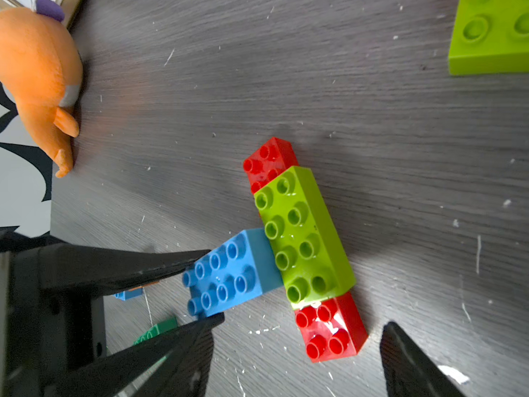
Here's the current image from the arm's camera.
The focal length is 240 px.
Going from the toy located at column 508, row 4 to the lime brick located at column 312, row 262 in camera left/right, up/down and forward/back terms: 7.5 centimeters left, 10.2 centimeters down and 3.2 centimeters forward.
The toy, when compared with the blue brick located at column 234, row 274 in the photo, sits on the right.
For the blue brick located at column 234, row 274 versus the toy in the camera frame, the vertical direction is down.
